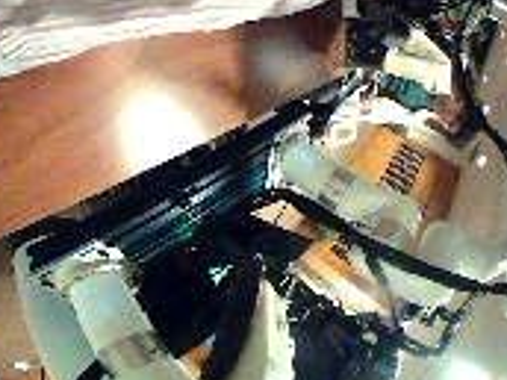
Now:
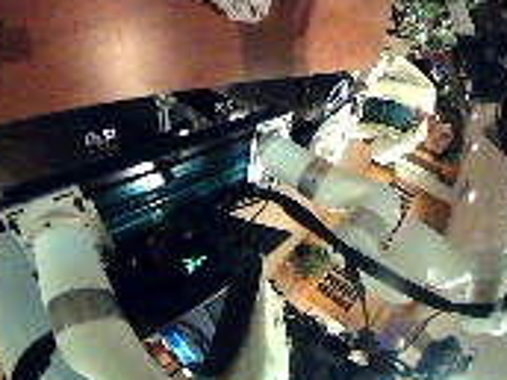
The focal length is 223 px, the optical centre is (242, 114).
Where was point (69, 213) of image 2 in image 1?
[96, 262]
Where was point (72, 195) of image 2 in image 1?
[95, 250]
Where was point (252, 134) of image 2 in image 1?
[269, 145]
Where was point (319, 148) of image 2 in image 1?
[335, 130]
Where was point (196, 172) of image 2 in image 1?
[215, 193]
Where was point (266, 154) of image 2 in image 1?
[285, 162]
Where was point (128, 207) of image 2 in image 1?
[152, 240]
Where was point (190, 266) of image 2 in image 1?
[216, 277]
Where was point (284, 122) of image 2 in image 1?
[301, 125]
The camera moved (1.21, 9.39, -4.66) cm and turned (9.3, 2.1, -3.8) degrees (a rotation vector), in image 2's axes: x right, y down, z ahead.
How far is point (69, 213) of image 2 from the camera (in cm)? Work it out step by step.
In image 1: (96, 262)
Lens distortion: too large to triangulate
Depth by eye ≈ 24.5 cm
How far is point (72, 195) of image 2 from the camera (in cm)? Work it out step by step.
In image 1: (95, 250)
Lens distortion: too large to triangulate
Depth by eye ≈ 24.6 cm
